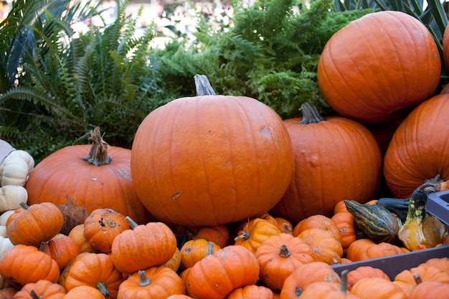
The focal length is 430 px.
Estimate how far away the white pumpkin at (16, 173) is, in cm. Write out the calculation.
Edge pixels: (14, 157), (14, 185)
Physical size ≈ 17.4 cm
Apparent size = 185 − 157 = 28 px
Depth = focal length × physical size / apparent size = 430 × 17.4 / 28 = 267.2 cm
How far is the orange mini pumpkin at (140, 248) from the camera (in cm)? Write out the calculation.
Edge pixels: (111, 256), (175, 238)
Physical size ≈ 27.4 cm
Apparent size = √((175 − 111)² + (256 − 238)²) = 66 px
Depth = focal length × physical size / apparent size = 430 × 27.4 / 66 = 178.5 cm
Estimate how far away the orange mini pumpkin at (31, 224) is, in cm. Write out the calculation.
Edge pixels: (6, 223), (64, 223)
Physical size ≈ 25.7 cm
Apparent size = 64 − 6 = 58 px
Depth = focal length × physical size / apparent size = 430 × 25.7 / 58 = 190.5 cm
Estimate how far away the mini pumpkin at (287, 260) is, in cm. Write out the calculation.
Edge pixels: (261, 279), (305, 242)
Physical size ≈ 23.9 cm
Apparent size = √((305 − 261)² + (279 − 242)²) = 57 px
Depth = focal length × physical size / apparent size = 430 × 23.9 / 57 = 180.3 cm
